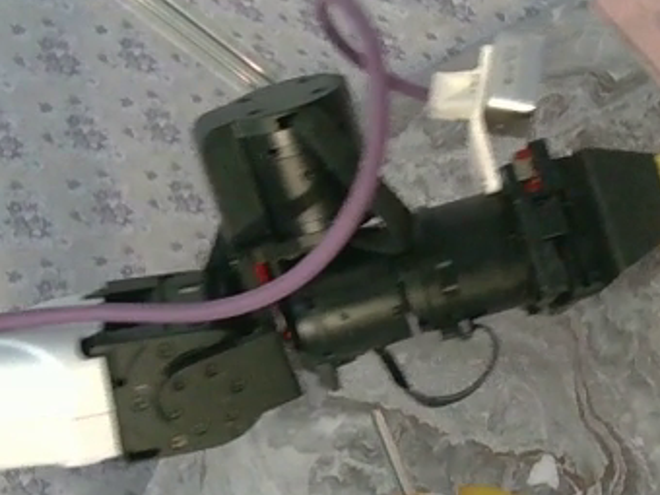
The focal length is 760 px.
<question>Find the depth of the spot at (313, 327). Reply in plain English.</question>
<answer>Its depth is about 330 mm.</answer>
<question>Say how much deeper the spot at (173, 208) sits than the spot at (561, 160). Reply in plain English.</question>
<answer>That's about 586 mm.</answer>
<question>For the spot at (35, 325) and the spot at (301, 10), whose distance to the camera is larger? Reply in plain English.</question>
<answer>The spot at (301, 10).</answer>
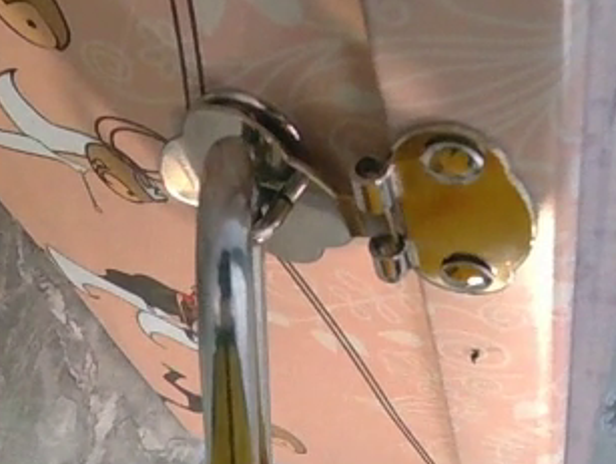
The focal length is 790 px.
<question>Find the depth of the spot at (165, 308). Reply in plain English.</question>
<answer>Its depth is about 126 mm.</answer>
<question>Say how much deeper the spot at (37, 310) sits than the spot at (402, 354). Reply in plain English.</question>
<answer>That's about 33 mm.</answer>
<question>For the spot at (332, 320) and the spot at (472, 183), whose distance to the camera is larger? Reply in plain English.</question>
<answer>The spot at (332, 320).</answer>
